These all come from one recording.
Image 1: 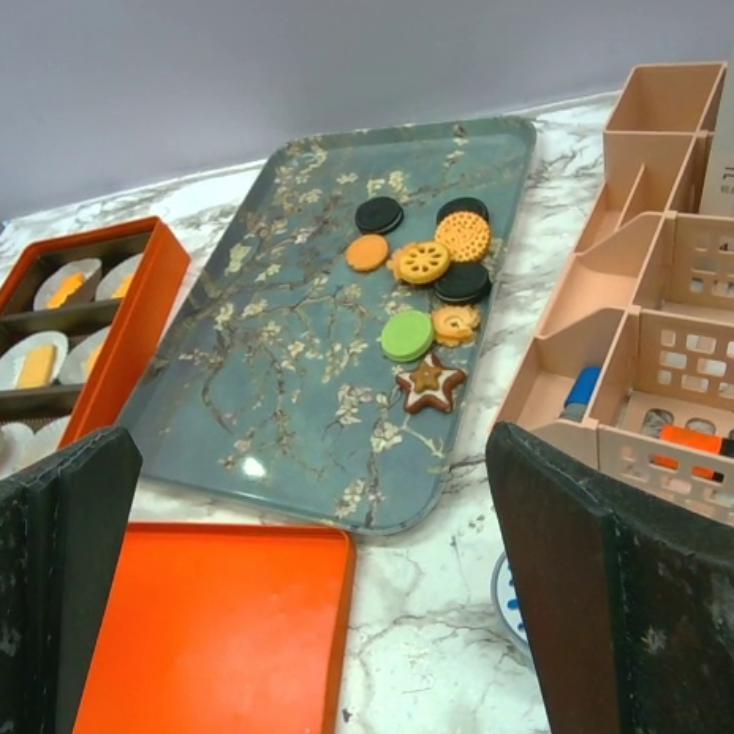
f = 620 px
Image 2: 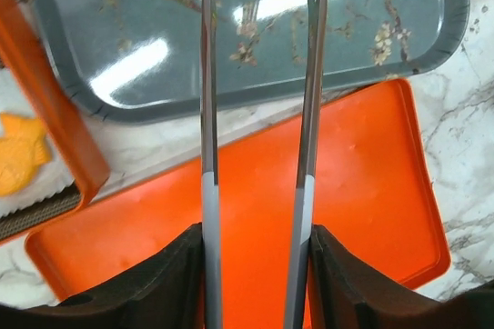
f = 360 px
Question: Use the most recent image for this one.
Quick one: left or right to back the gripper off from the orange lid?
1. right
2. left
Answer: 2. left

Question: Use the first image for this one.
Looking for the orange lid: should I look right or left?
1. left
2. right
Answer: 1. left

